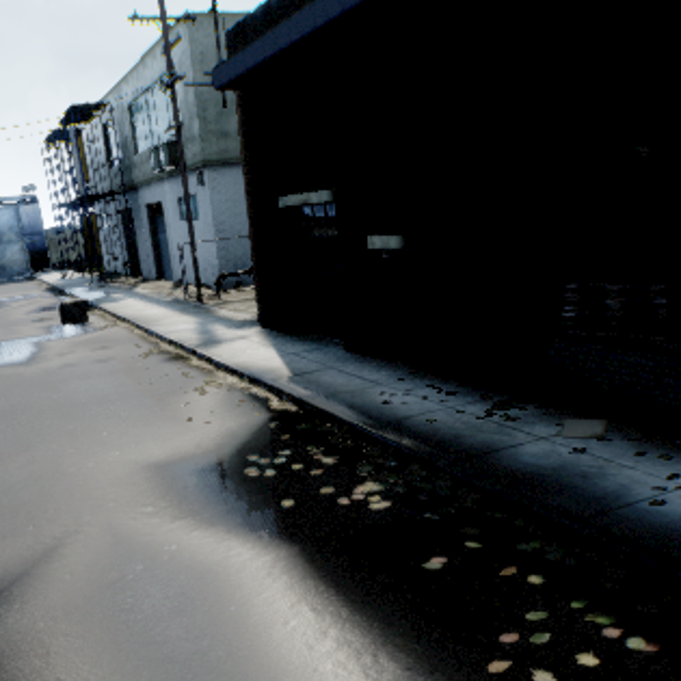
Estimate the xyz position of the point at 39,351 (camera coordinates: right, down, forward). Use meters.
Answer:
(-8.90, 0.35, 19.72)

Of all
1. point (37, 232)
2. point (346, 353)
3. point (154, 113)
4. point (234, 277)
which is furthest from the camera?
point (37, 232)

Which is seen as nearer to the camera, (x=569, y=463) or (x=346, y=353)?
(x=569, y=463)

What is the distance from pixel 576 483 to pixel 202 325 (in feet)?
48.6

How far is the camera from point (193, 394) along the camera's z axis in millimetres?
13245

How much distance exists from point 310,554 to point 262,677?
6.24 ft

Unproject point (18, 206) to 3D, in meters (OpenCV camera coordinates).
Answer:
(-26.30, -10.64, 55.87)

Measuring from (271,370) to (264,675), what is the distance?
9327mm

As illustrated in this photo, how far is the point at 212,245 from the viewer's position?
94.8 ft

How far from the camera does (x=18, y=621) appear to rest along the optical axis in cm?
557

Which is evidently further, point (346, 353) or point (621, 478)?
point (346, 353)

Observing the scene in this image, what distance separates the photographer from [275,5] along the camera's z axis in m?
15.6

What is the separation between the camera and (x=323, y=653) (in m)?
4.99

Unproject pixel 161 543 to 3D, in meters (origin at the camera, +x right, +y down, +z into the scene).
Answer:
(-1.92, 2.17, 6.96)

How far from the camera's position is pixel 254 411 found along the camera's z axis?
11740mm

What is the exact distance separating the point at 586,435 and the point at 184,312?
17.3 meters

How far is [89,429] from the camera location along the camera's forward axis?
11398mm

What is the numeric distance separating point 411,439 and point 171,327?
516 inches

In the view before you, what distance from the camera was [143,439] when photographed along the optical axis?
10591mm

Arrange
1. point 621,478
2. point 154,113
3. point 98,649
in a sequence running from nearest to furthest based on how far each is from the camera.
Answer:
point 98,649 → point 621,478 → point 154,113

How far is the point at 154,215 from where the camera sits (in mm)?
37448

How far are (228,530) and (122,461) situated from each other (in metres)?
3.15

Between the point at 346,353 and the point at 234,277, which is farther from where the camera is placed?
the point at 234,277
